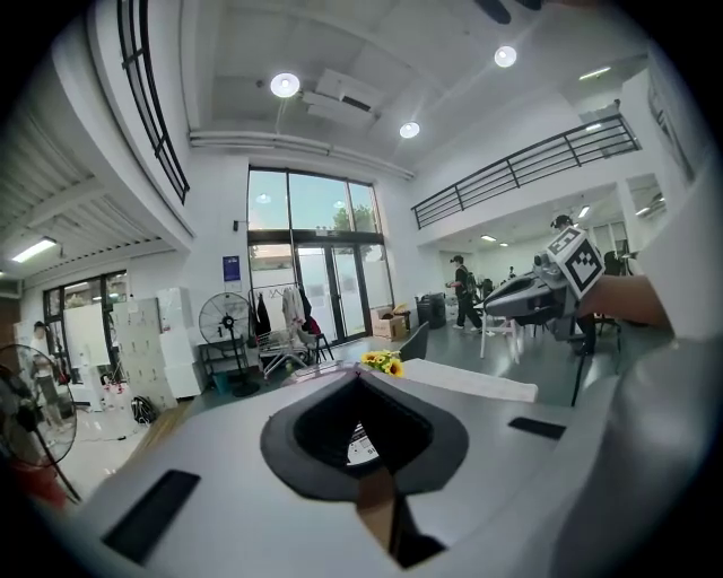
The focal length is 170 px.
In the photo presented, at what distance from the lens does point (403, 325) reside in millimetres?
3760

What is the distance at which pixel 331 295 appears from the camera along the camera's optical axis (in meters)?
3.823

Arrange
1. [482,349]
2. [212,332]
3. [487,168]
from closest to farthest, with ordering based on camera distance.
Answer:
1. [482,349]
2. [212,332]
3. [487,168]

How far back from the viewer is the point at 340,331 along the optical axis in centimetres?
385.3

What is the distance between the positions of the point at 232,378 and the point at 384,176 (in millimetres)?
6061

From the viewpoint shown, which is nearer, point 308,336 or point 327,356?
point 308,336

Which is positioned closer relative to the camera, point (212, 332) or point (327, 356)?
point (212, 332)

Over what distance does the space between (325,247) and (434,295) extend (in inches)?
111.84

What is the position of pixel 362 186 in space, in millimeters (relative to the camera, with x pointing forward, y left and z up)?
(4612, -150, 3048)

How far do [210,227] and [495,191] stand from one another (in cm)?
586.6

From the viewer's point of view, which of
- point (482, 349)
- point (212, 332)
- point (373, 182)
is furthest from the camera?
point (373, 182)

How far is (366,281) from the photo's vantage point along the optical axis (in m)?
4.323

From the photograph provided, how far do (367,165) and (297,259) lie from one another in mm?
3258

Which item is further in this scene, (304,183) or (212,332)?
(304,183)

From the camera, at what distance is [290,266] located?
3.417 meters

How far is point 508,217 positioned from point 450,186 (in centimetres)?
165.1

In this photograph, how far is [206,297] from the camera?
7.687 feet

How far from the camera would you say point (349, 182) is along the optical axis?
14.354ft

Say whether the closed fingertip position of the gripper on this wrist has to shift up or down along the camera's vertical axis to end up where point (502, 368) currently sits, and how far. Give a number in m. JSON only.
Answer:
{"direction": "down", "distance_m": 0.896}

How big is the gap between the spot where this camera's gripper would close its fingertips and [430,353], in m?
2.889

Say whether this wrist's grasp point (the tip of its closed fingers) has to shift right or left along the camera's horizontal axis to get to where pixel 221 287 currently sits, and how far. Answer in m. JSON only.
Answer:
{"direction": "left", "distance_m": 2.323}

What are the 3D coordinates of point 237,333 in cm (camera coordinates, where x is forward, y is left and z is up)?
(253.8, 203.4, -75.2)

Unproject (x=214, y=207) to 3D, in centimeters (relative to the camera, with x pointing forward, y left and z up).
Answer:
(248.7, 269.4, 156.3)

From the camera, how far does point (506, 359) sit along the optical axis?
5.647 ft

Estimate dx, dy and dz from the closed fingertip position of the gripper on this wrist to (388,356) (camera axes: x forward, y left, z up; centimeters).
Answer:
(56.4, -12.0, -22.2)

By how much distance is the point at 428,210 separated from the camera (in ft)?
14.831

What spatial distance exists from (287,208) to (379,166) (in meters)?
2.834
